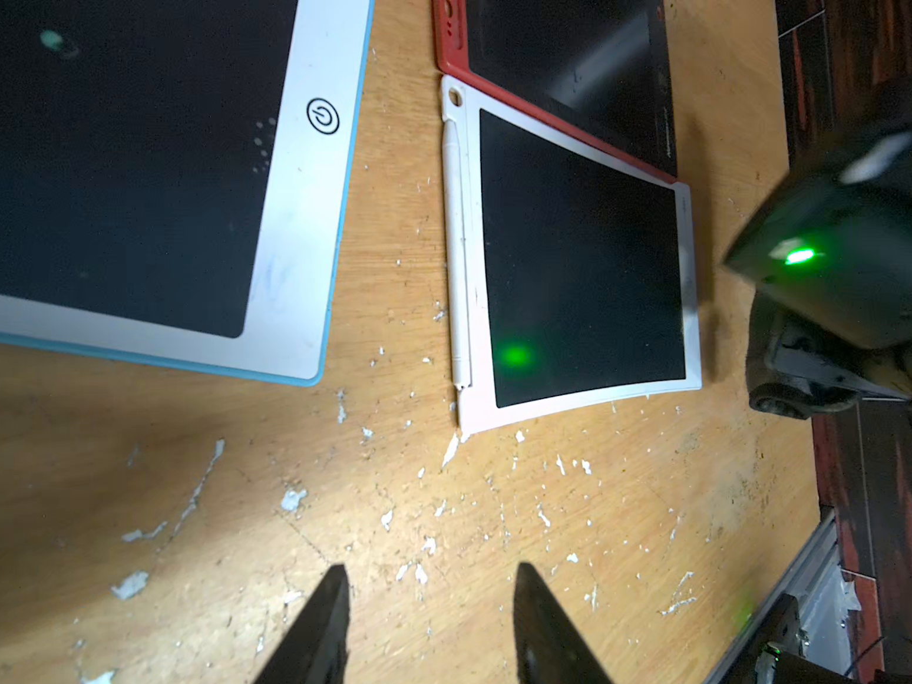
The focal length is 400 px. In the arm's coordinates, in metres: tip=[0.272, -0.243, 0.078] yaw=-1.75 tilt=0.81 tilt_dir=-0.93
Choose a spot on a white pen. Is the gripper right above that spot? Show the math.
White pen: pixel (450, 143)
Going straight down, the gripper lands at: (318, 512)
Offset right in the picture ≈ 0.058 m
Offset up in the picture ≈ 0.154 m
Picture right, in the arm's axes = (cos(yaw), sin(yaw)) = (cos(-1.75), sin(-1.75)) = (-0.178, -0.984)
Picture up, in the arm's axes = (-sin(yaw), cos(yaw)) = (0.984, -0.178)
Move = offset right × picture right + offset up × picture up = 0.058 × (-0.178, -0.984) + 0.154 × (0.984, -0.178) = (0.141, -0.084) m
New position = tip + move = (0.272, -0.243) + (0.141, -0.084) = (0.413, -0.327) m
Length of the move = √(0.141² + (-0.084)²) = 0.164 m
Lined up (within 0.02 m)? 0.164 ≥ 0.02, so no
